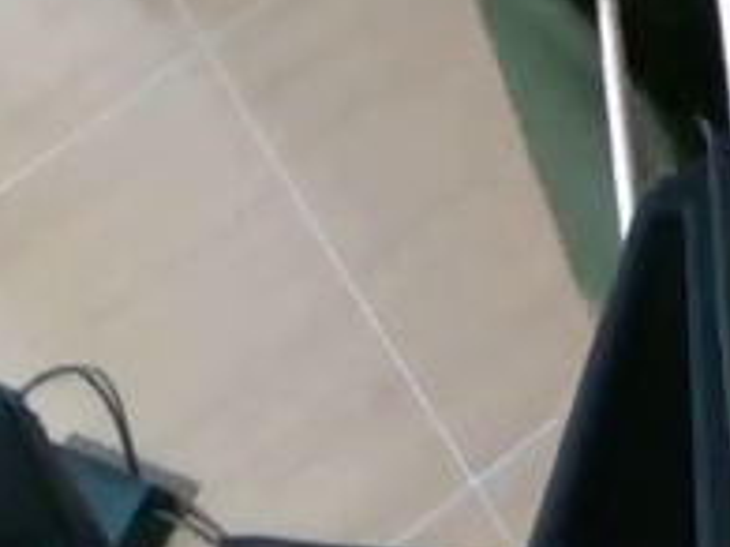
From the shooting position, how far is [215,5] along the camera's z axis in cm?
175.6

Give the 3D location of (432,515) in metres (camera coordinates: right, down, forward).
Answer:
(0.070, 0.239, 1.227)

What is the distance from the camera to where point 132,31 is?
182.6 cm

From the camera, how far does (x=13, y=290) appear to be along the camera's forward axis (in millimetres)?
1715

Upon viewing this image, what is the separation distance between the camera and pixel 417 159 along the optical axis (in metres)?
1.439

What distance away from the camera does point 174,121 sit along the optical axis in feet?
5.565

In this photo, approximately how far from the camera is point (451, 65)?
1473mm

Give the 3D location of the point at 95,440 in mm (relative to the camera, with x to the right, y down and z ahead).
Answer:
(-295, 191, 1510)

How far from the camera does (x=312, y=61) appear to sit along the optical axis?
5.265ft

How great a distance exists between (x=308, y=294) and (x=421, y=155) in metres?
0.204

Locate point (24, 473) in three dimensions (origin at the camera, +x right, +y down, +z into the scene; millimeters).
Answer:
(-135, 82, 550)

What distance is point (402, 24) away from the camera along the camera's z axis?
1.547 meters

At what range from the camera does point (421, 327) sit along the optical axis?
1335 mm
